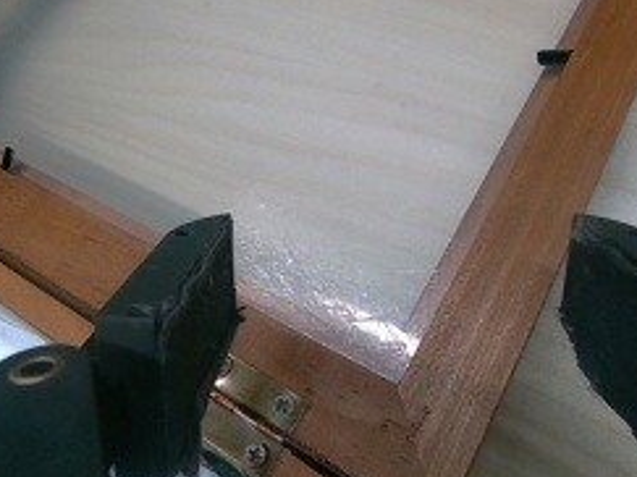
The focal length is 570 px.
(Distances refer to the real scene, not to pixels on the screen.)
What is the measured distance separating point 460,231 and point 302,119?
0.069 metres

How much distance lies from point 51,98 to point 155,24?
0.171 ft

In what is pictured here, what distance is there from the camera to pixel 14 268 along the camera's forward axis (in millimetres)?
143

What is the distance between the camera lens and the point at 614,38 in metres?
0.135

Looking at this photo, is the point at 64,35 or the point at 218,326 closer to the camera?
the point at 218,326

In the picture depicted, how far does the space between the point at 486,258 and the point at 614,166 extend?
67 millimetres

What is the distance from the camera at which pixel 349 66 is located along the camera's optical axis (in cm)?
19.4

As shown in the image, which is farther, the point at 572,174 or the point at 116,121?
the point at 116,121

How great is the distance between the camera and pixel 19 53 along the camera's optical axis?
0.253 m

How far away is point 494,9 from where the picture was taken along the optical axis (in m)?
0.184

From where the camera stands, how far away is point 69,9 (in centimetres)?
25.4

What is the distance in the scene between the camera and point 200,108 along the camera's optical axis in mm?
208

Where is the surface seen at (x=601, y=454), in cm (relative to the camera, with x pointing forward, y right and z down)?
(13.2, 6.7, 5.1)

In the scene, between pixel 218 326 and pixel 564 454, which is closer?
pixel 218 326

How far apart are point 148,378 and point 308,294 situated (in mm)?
104

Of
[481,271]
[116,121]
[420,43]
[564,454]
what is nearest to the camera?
[481,271]

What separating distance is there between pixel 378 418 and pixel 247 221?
9.6 centimetres

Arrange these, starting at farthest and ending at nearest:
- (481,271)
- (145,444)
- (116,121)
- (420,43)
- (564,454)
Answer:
(116,121)
(420,43)
(564,454)
(481,271)
(145,444)

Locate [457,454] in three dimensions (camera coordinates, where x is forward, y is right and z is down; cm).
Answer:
(9.7, 2.4, 3.7)

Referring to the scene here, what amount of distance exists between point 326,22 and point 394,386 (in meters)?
0.145

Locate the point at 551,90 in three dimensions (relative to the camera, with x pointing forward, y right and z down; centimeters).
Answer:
(13.2, 5.6, -3.5)

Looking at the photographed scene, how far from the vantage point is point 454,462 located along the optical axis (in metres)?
0.097

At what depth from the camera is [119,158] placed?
212 millimetres
